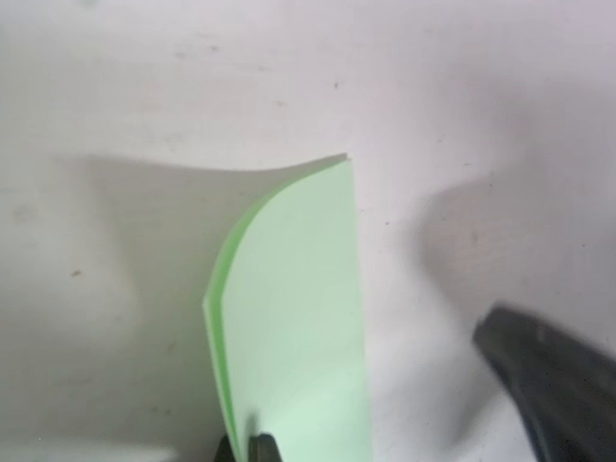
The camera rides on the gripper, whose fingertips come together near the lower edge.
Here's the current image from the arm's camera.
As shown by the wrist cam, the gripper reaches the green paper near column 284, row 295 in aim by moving up.
